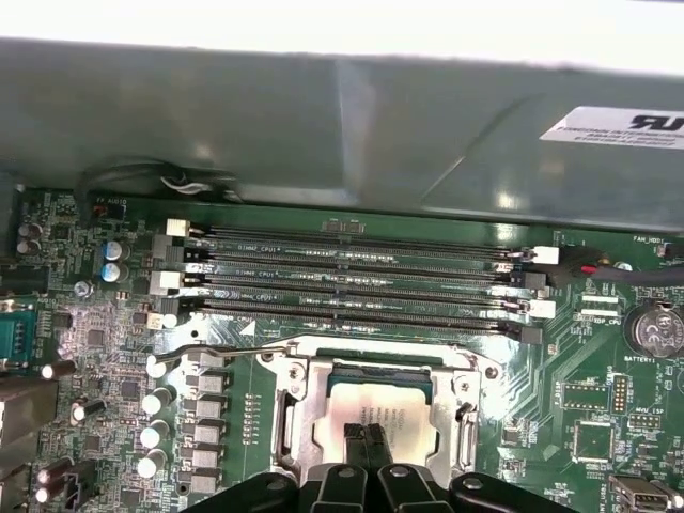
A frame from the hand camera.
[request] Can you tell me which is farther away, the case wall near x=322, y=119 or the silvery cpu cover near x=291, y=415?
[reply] The silvery cpu cover.
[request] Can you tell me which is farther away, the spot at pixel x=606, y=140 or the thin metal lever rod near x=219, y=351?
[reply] The thin metal lever rod near x=219, y=351.
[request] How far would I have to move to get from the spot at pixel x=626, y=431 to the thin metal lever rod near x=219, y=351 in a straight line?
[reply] Approx. 17.3 centimeters.
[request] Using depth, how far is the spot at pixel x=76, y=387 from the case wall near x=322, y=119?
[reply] Approx. 16.6 centimeters.
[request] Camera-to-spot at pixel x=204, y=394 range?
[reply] Approx. 17.6 centimeters.
